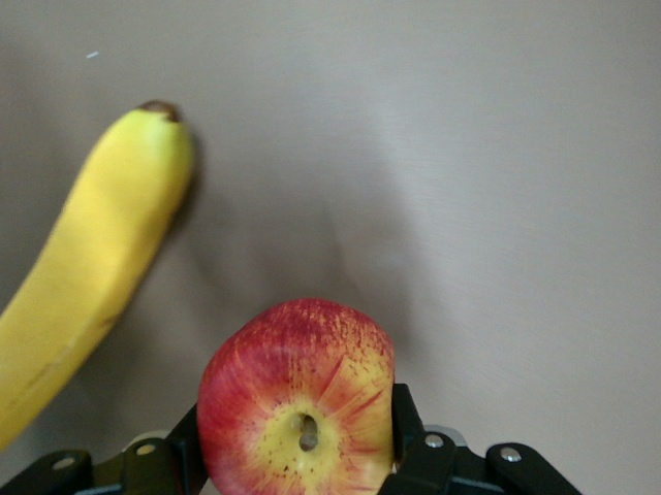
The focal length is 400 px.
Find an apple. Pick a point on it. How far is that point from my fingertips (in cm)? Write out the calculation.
Where the fingertips would meet: pixel (308, 403), depth ≈ 16.4 cm
Apple: pixel (294, 417), depth ≈ 12.0 cm
Ahead = object depth − fingertip depth = 12.0 − 16.4 = -4.4 cm
Right of the fingertips ≈ -0.1 cm
Down from the fingertips ≈ -1.2 cm
Straight-line distance = √(ahead² + right² + down²) = √((-4.4)² + (-0.1)² + (-1.2)²) = 4.6 cm
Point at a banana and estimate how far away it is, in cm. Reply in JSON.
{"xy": [129, 188], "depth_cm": 16.1}
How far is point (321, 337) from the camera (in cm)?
12.7
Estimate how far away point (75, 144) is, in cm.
20.0
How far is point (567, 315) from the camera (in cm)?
19.6
